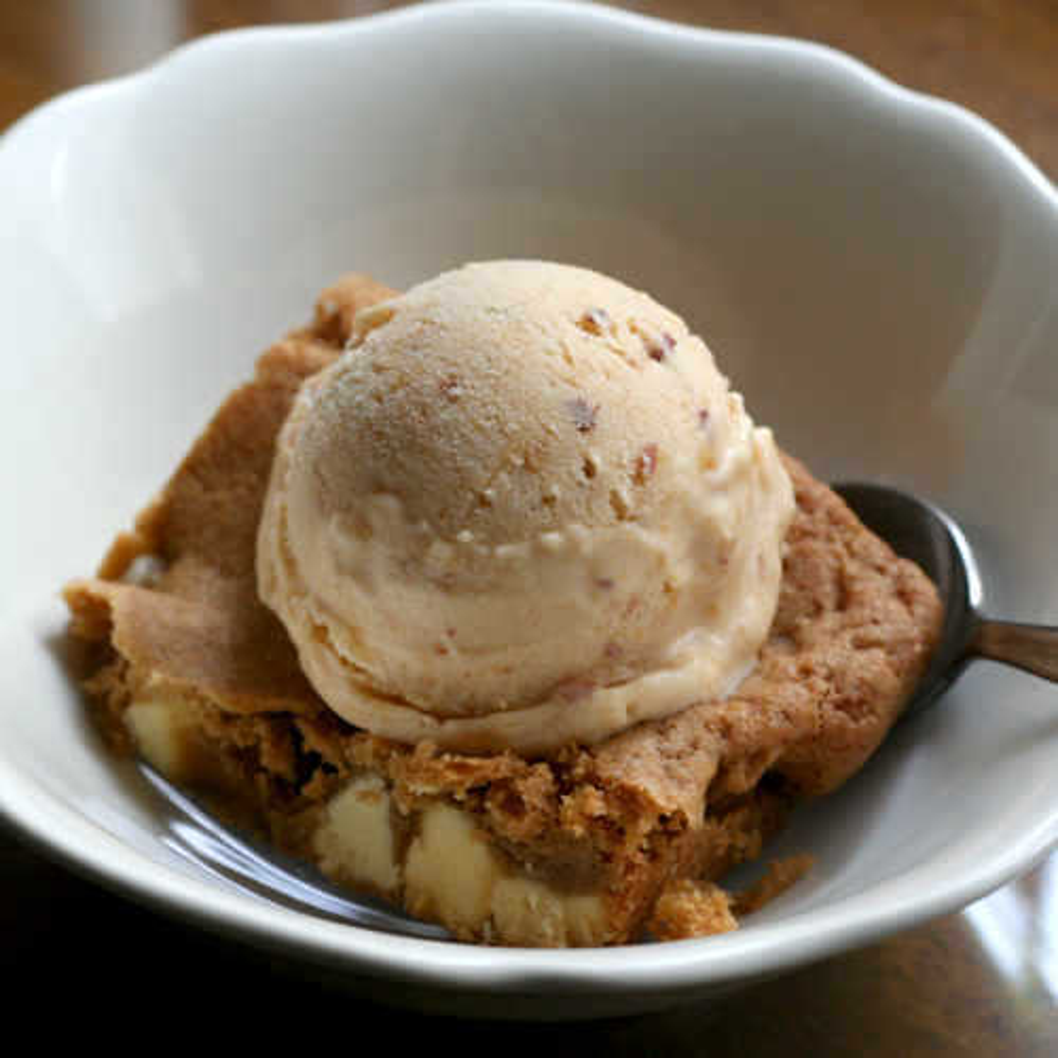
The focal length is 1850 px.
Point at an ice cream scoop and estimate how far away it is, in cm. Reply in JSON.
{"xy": [521, 515], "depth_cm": 19.0}
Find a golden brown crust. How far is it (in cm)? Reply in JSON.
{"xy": [511, 798], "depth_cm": 19.1}
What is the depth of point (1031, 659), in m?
0.200
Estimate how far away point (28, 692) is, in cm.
20.7
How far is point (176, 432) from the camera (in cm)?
24.9
